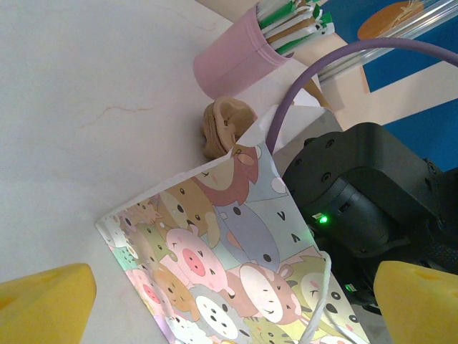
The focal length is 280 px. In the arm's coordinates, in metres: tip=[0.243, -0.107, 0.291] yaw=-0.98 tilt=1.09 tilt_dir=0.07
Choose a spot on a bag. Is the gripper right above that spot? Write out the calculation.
Bag: at (215, 247)
Where the gripper would land: (43, 291)
Gap right in the image ≈ 0.064 m
Gap up in the image ≈ 0.028 m
Image right, in the arm's axes = (cos(yaw), sin(yaw)) = (cos(-0.98), sin(-0.98)) = (0.557, -0.830)
Image up, in the arm's axes = (-sin(yaw), cos(yaw)) = (0.830, 0.557)
Move = gap right × image right + gap up × image up = 0.064 × (0.557, -0.830) + 0.028 × (0.830, 0.557) = (0.059, -0.038) m
Goal = tip + move = (0.243, -0.107) + (0.059, -0.038) = (0.302, -0.145) m
Distance to move = √(0.059² + (-0.038)²) = 0.070 m
Lined up (within 0.02 m)? 0.070 ≥ 0.02, so no
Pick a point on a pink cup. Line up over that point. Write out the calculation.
Pink cup: at (240, 57)
Where the gripper would land: (43, 291)
Gap right in the image ≈ 0.173 m
Gap up in the image ≈ 0.348 m
Image right, in the arm's axes = (cos(yaw), sin(yaw)) = (cos(-0.98), sin(-0.98)) = (0.557, -0.830)
Image up, in the arm's axes = (-sin(yaw), cos(yaw)) = (0.830, 0.557)
Move = gap right × image right + gap up × image up = 0.173 × (0.557, -0.830) + 0.348 × (0.830, 0.557) = (0.385, 0.050) m
Goal = tip + move = (0.243, -0.107) + (0.385, 0.050) = (0.628, -0.057) m
Distance to move = √(0.385² + 0.050²) = 0.388 m
Lined up before the move (within 0.02 m)? 0.388 ≥ 0.02, so no
